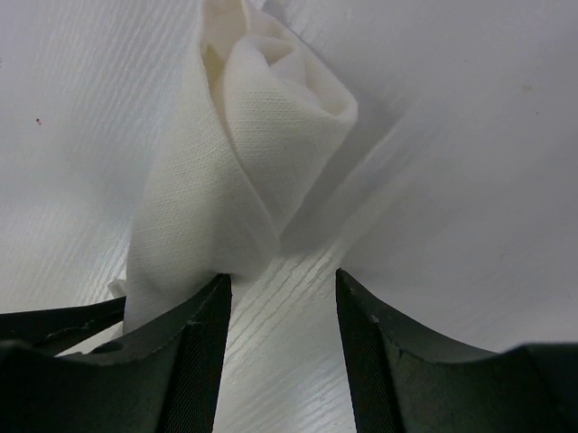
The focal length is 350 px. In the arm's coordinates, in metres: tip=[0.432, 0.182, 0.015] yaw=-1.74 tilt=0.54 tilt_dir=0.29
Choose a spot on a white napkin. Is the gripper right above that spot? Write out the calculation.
White napkin: at (264, 115)
Going straight down, the gripper lands at: (287, 257)
Offset right in the picture ≈ -0.002 m
Offset up in the picture ≈ 0.064 m
Picture right, in the arm's axes = (cos(yaw), sin(yaw)) = (cos(-1.74), sin(-1.74)) = (-0.168, -0.986)
Picture up, in the arm's axes = (-sin(yaw), cos(yaw)) = (0.986, -0.168)
Move = offset right · picture right + offset up · picture up = -0.002 · (-0.168, -0.986) + 0.064 · (0.986, -0.168) = (0.063, -0.009) m
Goal = tip + move = (0.432, 0.182) + (0.063, -0.009) = (0.495, 0.173) m
Distance to move = √(0.063² + (-0.009)²) = 0.064 m
Lined up (within 0.02 m)? 0.064 ≥ 0.02, so no
